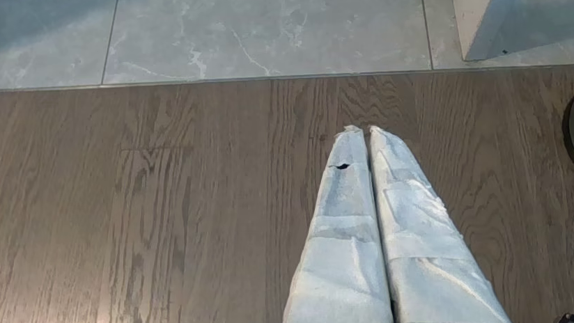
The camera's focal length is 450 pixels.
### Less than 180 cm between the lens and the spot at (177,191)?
yes

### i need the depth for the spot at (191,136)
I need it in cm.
82.4

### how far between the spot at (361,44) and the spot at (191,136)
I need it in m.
0.361

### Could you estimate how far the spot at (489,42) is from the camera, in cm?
76.2

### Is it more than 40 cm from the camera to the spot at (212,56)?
yes

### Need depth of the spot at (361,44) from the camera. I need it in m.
0.862

